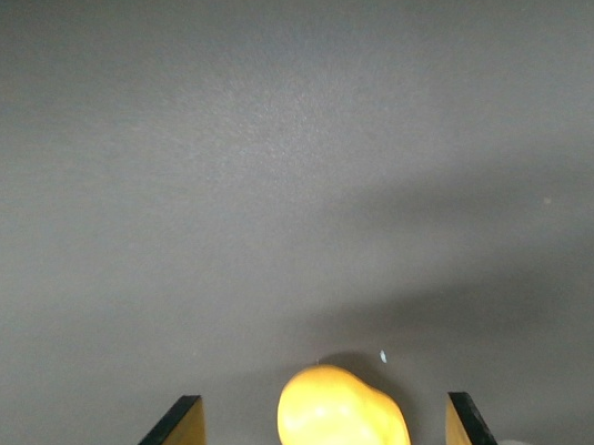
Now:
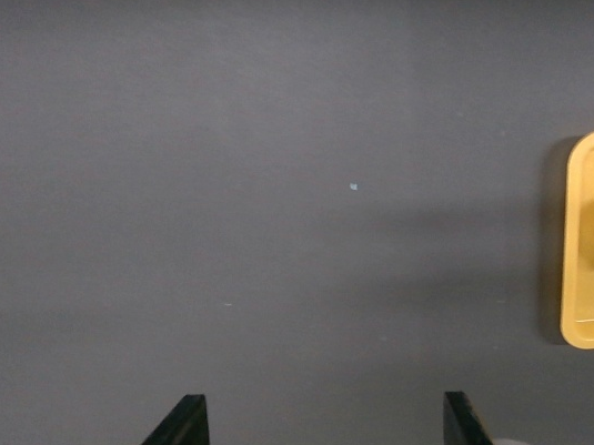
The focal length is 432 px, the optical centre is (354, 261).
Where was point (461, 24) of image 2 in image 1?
[518, 51]
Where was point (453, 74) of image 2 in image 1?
[520, 140]
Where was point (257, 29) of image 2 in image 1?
[160, 139]
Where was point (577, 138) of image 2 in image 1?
out of view
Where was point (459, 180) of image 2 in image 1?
[563, 315]
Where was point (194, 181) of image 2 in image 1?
[117, 397]
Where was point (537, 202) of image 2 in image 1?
out of view
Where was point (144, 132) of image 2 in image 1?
[20, 338]
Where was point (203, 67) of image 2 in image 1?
[88, 219]
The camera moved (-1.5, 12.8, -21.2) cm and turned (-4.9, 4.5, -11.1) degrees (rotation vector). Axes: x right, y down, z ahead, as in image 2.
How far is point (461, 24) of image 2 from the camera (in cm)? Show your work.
Match in image 1: (518, 51)
Lens distortion: small
Without the rotation = (518, 51) rotated by (4.9, -4.5, 11.1) degrees = (527, 44)
Shift in x = 527 - 461 = 66 px
Pixels from centre = 527 - 354 = 173 px
Depth = (focal length * move right - pixels from centre * move ahead) / shift = (432 * (-1.5) - 173 * (-21.2)) / 66 = (-648 - (-3667.6)) / 66 = 3019.6 / 66 = 45.8 cm
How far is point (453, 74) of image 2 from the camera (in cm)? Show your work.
Match in image 1: (520, 140)
Lens distortion: small
Without the rotation = (520, 140) rotated by (4.9, -4.5, 11.1) degrees = (509, 135)
Shift in y = 135 - 74 = 61 px
Pixels from centre = 135 - 261 = -126 px
Depth = (focal length * move down - pixels from centre * move ahead) / shift = (432 * 12.8 - (-126) * (-21.2)) / 61 = (5529.6 - 2671.2) / 61 = 2858.4 / 61 = 46.9 cm
